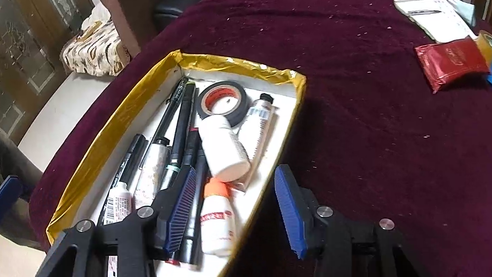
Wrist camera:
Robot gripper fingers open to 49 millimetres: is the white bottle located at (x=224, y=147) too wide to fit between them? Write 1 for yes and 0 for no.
0
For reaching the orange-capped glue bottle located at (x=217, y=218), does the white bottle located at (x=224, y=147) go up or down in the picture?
Down
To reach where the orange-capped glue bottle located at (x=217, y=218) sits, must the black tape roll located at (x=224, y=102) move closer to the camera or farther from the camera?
Closer
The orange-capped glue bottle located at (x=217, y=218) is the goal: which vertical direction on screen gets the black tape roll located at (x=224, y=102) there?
Down
